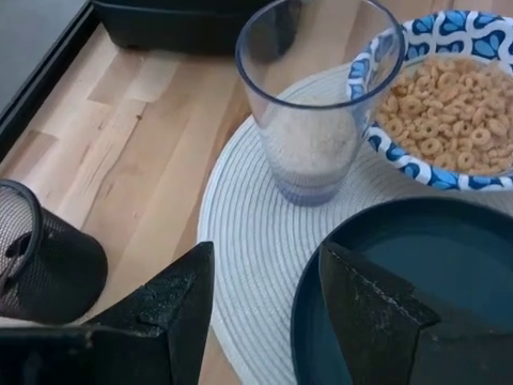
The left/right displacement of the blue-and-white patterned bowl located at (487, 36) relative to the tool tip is 21.4 centimeters right.
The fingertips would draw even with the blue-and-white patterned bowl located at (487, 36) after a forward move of 24.0 centimeters.
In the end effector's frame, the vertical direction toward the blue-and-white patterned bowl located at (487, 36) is up.
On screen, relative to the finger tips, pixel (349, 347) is lower.
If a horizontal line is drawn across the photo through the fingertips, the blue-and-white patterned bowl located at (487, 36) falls above it.
